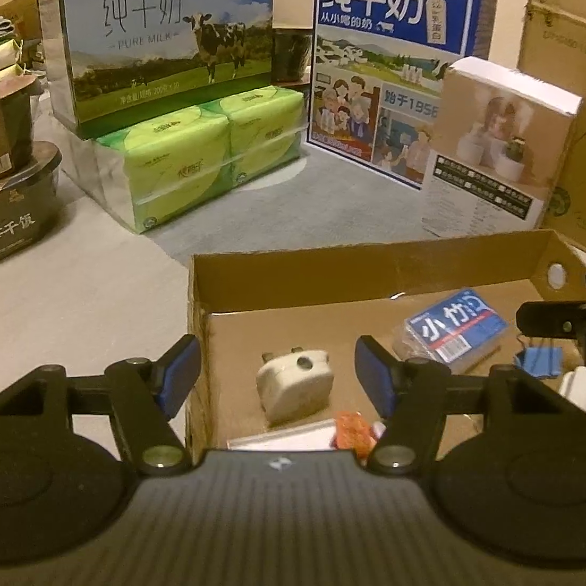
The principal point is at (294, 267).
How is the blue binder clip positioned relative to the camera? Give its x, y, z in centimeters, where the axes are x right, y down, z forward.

(20.5, 9.1, 25.4)

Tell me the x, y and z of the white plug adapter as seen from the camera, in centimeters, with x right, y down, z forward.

(0.9, 7.6, 21.0)

